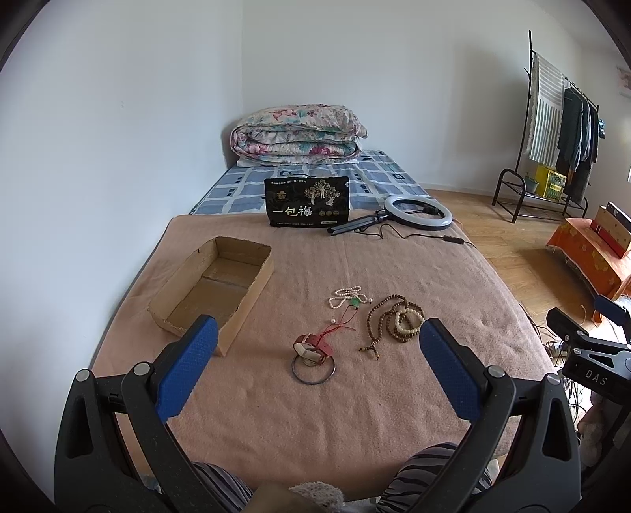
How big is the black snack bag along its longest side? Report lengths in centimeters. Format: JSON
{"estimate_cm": 23.6}
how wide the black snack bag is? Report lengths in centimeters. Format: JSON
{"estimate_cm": 14.6}
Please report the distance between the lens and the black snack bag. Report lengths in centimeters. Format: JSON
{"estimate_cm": 67.6}
